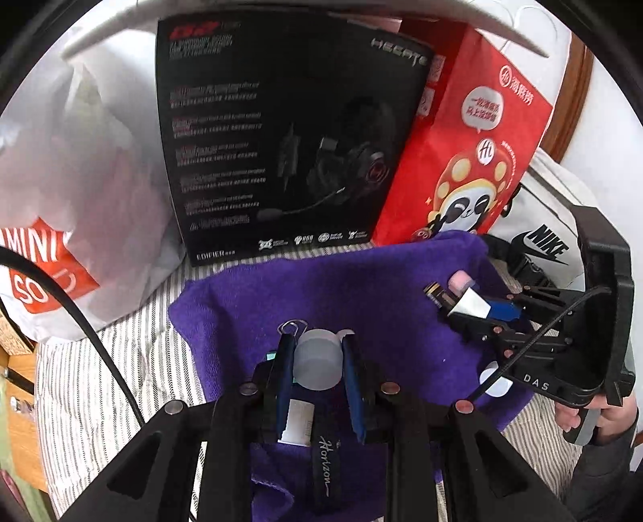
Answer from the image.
pixel (150, 191) camera range:
0.149 metres
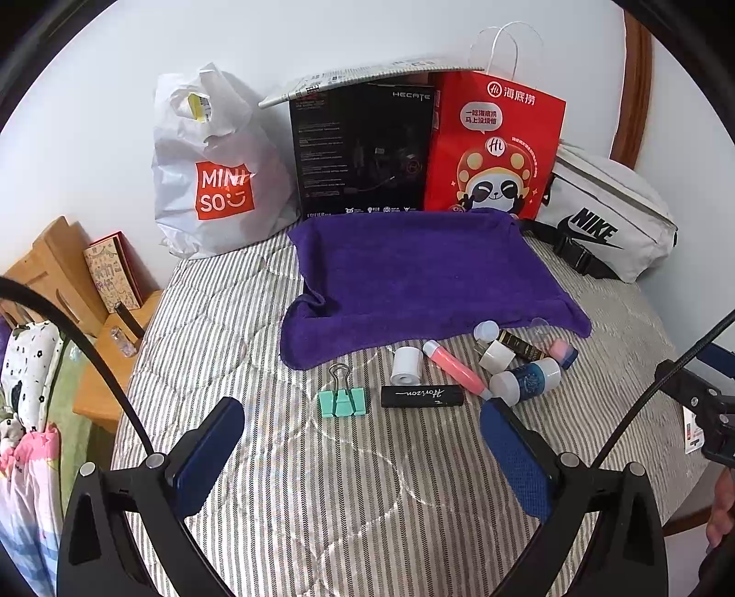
pixel (460, 347) camera range:
0.299 metres
